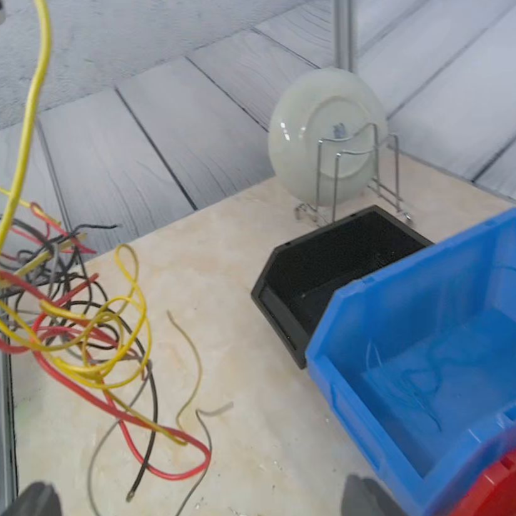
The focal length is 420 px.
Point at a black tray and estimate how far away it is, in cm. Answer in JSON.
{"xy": [321, 261], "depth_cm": 51.1}
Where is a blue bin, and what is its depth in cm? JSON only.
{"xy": [459, 346], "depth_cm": 42.1}
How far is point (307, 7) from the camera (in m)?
0.720
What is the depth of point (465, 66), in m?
0.581
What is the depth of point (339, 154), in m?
0.546
